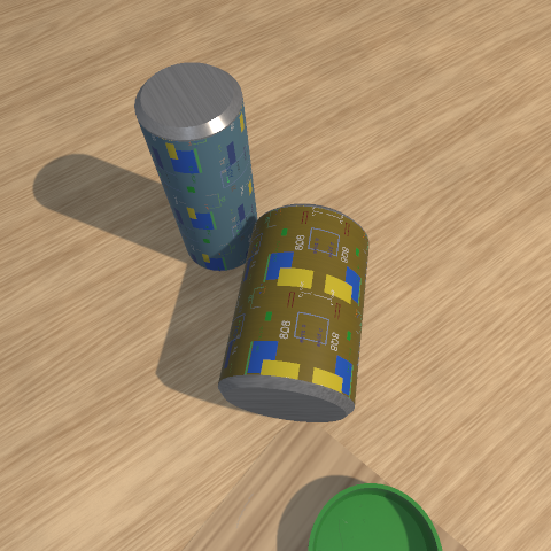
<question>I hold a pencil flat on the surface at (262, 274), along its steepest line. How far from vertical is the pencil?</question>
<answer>54 deg</answer>
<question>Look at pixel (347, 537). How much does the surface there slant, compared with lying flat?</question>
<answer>0 deg</answer>
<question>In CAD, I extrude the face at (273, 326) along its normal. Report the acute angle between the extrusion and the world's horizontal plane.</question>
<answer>75 deg</answer>
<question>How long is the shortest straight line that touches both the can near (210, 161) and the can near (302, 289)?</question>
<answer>0.4 cm</answer>
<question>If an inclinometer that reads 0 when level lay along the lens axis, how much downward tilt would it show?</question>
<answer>61 deg</answer>
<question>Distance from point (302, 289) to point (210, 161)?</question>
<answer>8.0 cm</answer>
